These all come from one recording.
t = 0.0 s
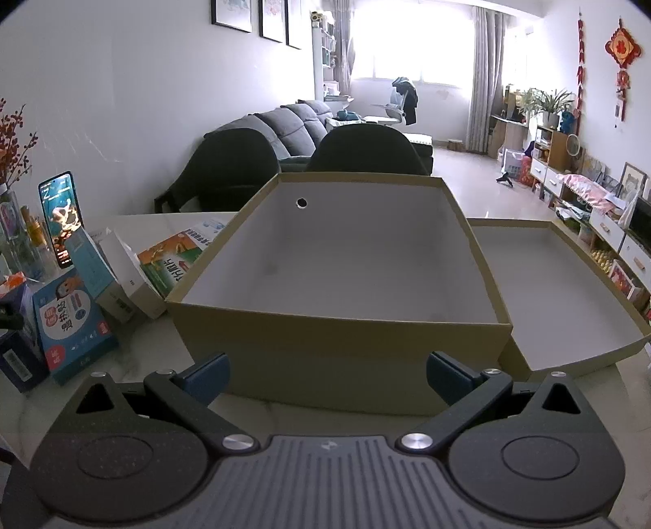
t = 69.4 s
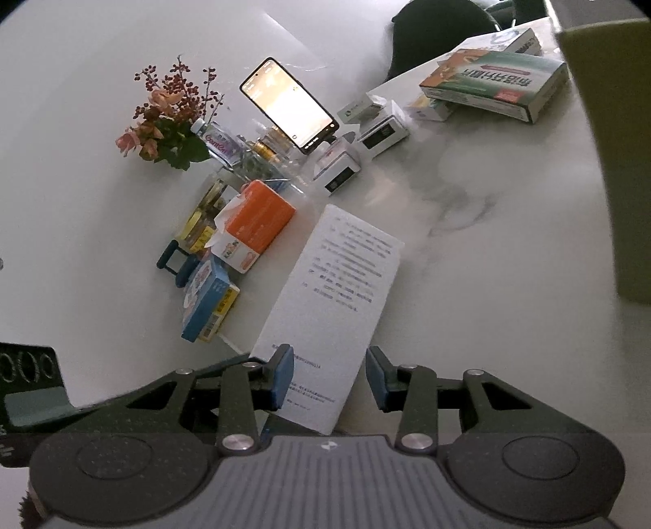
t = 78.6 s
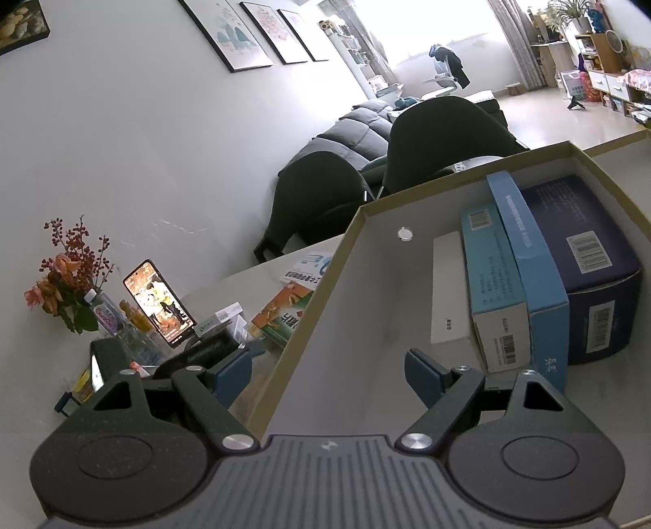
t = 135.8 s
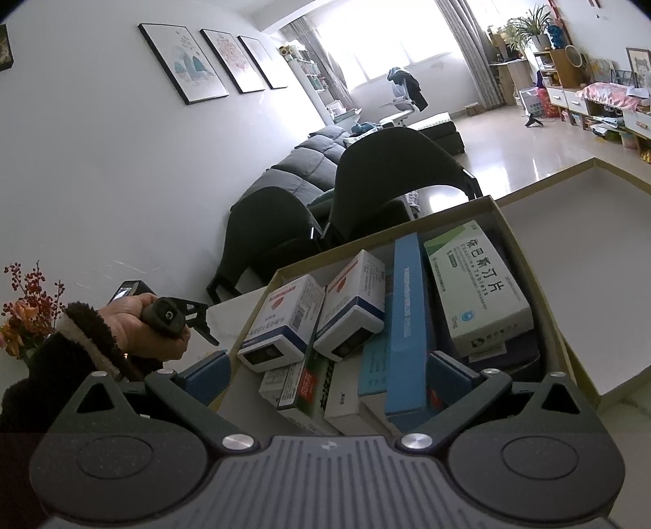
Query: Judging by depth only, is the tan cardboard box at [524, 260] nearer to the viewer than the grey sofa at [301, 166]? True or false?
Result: true
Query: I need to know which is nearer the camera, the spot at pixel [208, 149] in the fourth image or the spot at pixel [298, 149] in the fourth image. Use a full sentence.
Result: Looking at the spot at pixel [208, 149] in the fourth image and the spot at pixel [298, 149] in the fourth image, what sits nearer the lens is the spot at pixel [208, 149] in the fourth image.
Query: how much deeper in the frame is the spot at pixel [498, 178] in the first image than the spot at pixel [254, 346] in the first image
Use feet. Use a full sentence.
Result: The front-to-back separation from the spot at pixel [254, 346] in the first image back to the spot at pixel [498, 178] in the first image is 8.9 ft.
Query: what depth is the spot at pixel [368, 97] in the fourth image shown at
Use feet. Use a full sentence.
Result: Along the camera's viewing axis, the spot at pixel [368, 97] in the fourth image shown is 12.9 ft out.
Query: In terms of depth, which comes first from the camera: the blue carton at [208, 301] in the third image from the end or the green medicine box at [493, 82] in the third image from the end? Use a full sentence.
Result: Between the blue carton at [208, 301] in the third image from the end and the green medicine box at [493, 82] in the third image from the end, the one more in the foreground is the green medicine box.
